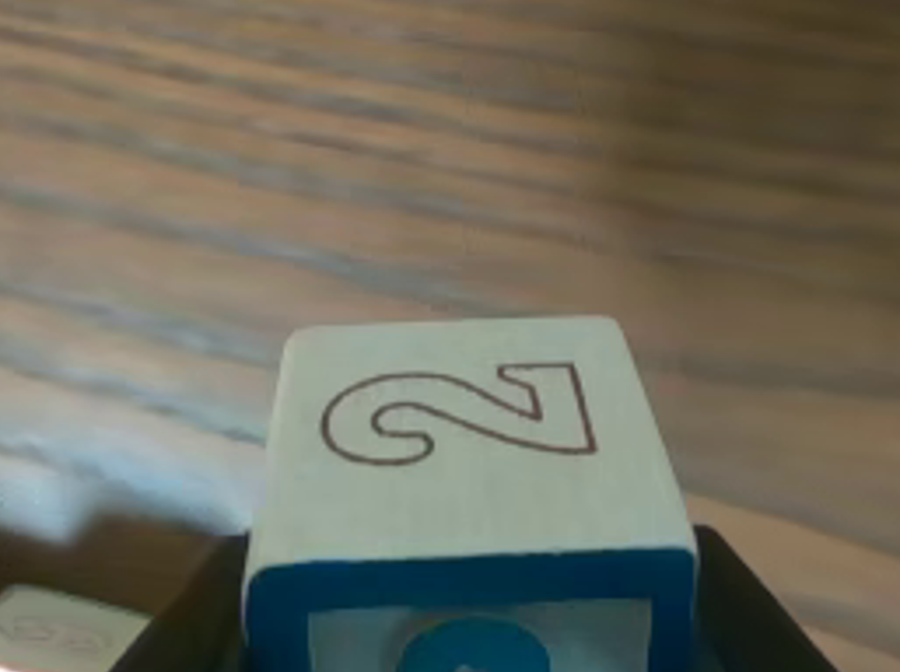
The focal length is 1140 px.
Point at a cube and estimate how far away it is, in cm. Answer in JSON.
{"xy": [474, 544], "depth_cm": 7.5}
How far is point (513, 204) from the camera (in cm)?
18.5
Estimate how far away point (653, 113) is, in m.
0.184
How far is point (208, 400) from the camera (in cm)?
18.6
